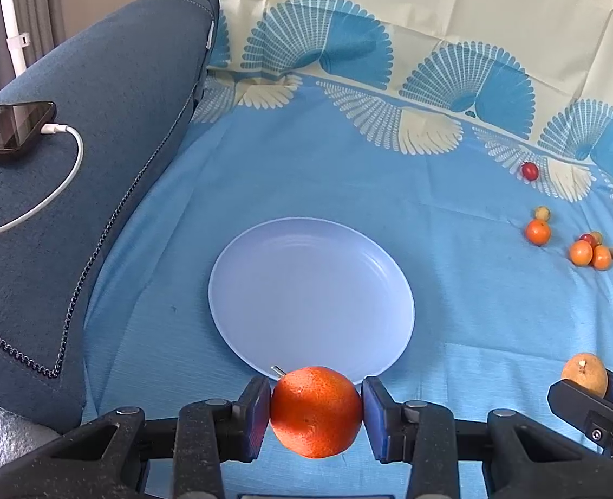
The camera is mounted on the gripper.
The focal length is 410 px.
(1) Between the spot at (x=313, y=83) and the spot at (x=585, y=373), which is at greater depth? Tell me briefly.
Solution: the spot at (x=313, y=83)
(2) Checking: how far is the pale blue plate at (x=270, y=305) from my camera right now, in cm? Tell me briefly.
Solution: Depth: 38 centimetres.
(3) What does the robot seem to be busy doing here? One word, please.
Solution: Pick-and-place
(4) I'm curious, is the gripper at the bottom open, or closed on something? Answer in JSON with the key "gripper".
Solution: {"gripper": "closed on something"}
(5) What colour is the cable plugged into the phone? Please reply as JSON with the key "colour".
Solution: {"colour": "white"}
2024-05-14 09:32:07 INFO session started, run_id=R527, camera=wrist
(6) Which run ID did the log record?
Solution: The log recorded the run ID R527.
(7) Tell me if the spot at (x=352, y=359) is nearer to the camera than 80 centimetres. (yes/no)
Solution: yes
